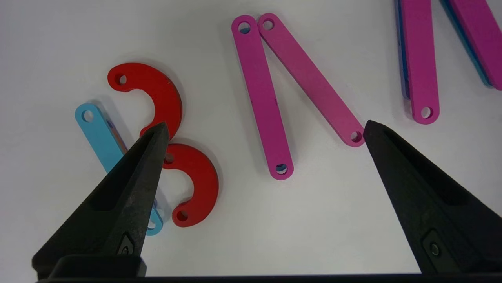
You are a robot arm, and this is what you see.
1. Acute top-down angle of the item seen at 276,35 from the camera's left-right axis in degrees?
51
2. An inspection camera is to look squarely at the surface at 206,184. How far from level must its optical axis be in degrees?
89
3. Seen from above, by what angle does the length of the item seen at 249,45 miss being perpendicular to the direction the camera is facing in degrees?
75
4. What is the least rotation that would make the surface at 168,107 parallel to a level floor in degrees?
1
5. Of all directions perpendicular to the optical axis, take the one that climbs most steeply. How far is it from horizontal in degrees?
8
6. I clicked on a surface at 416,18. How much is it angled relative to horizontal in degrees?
3
